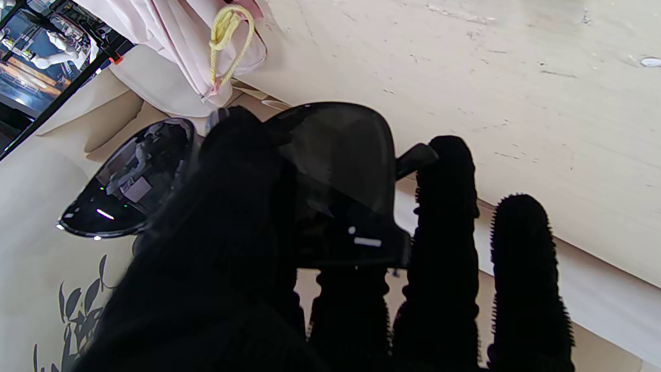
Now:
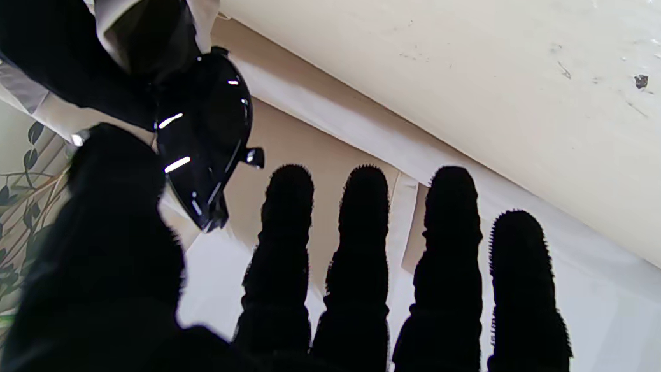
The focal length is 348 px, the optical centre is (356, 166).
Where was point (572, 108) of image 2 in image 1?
out of view
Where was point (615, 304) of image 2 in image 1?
out of view
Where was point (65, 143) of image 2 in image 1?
hidden
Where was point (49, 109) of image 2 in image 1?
hidden
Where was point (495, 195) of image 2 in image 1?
[657, 327]
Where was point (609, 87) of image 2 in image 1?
out of view
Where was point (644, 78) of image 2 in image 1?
out of view
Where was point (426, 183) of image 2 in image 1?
hidden
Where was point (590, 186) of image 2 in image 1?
out of view
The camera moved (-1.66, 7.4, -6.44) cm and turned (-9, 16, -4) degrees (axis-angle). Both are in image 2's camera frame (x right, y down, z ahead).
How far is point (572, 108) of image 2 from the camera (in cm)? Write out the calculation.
Same point in image 1: out of view, so can't triangulate
Estimated depth ≈ 32.2 cm
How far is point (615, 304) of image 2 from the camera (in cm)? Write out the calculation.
Same point in image 1: out of view, so can't triangulate
Estimated depth ≈ 46.5 cm
